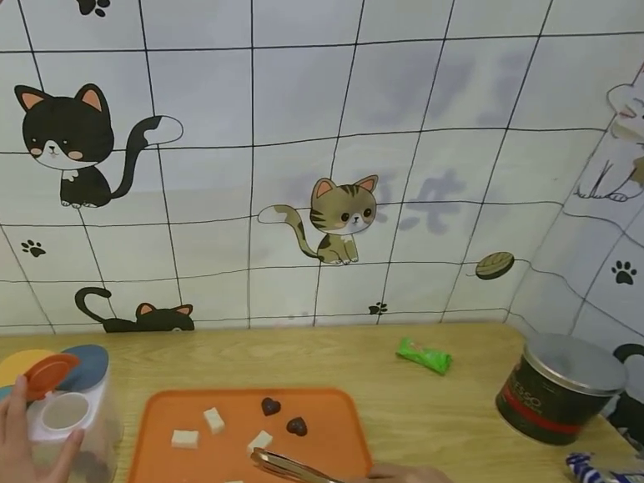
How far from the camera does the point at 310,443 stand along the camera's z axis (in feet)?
1.668

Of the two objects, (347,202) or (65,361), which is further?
(347,202)

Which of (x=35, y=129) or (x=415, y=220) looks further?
(x=415, y=220)

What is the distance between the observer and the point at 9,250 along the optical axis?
19.70 inches

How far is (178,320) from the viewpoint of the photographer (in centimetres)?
66.4

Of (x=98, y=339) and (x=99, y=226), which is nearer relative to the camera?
(x=99, y=226)

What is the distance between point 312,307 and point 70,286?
412mm

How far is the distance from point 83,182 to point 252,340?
0.400m

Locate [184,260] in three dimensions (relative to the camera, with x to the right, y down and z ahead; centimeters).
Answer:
(-21.1, 3.2, 58.4)

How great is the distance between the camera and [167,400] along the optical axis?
52.9 cm

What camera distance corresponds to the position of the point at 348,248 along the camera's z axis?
671mm

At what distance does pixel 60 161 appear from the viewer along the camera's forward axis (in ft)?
1.435

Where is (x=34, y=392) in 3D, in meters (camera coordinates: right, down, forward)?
(-0.286, 0.169, 0.342)

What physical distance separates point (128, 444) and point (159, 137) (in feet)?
1.448

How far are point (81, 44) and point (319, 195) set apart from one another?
35.8cm

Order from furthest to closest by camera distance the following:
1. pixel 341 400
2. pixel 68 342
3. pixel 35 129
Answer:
pixel 68 342
pixel 341 400
pixel 35 129

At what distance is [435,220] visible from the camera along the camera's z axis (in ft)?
2.250

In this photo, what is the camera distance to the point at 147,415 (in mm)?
505

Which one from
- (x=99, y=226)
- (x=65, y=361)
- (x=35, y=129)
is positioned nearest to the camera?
(x=65, y=361)

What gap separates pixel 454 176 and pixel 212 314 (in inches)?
18.20

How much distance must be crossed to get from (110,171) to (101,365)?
26.5 cm

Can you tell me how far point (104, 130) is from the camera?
17.41 inches

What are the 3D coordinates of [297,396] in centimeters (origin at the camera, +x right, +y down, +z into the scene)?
(-3.4, 25.0, 56.8)
